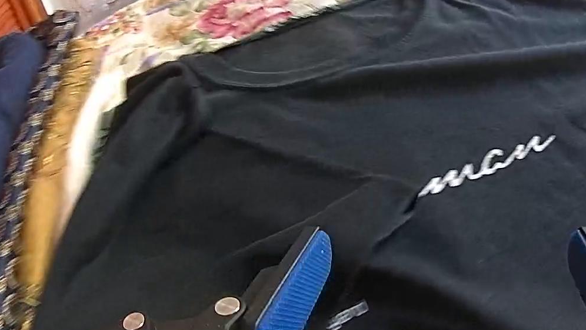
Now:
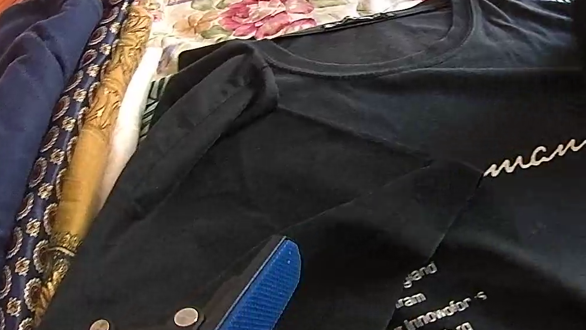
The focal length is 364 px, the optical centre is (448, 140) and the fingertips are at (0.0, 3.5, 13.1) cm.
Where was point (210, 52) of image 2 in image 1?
[147, 77]
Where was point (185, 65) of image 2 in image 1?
[129, 91]
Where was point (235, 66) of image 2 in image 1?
[166, 90]
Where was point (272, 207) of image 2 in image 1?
[204, 244]
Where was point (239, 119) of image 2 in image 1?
[172, 149]
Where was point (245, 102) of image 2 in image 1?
[176, 129]
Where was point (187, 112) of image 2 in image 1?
[123, 147]
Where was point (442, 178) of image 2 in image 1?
[374, 200]
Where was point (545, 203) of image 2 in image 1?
[499, 219]
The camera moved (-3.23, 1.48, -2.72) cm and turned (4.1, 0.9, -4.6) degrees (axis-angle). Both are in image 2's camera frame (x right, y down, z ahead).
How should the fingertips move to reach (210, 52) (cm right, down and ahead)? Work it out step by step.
Same point in image 1: (147, 77)
Lens distortion: too large to triangulate
Estimated depth ≈ 20.0 cm
Right of the camera ≈ -15.9 cm
Down from the camera ≈ -5.9 cm
From the fingertips = (right, down, depth) − fingertips = (-15.9, -5.9, 20.0) − (0.0, 3.5, 13.1) = (-15.9, -9.4, 6.9) cm
Between the fingers? no
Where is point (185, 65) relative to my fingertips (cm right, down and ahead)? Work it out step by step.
Same point in image 1: (129, 91)
Lens distortion: too large to triangulate
Estimated depth ≈ 20.1 cm
Right of the camera ≈ -18.4 cm
Down from the camera ≈ -5.3 cm
From the fingertips = (right, down, depth) − fingertips = (-18.4, -5.3, 20.1) − (0.0, 3.5, 13.1) = (-18.4, -8.8, 7.0) cm
Between the fingers? no
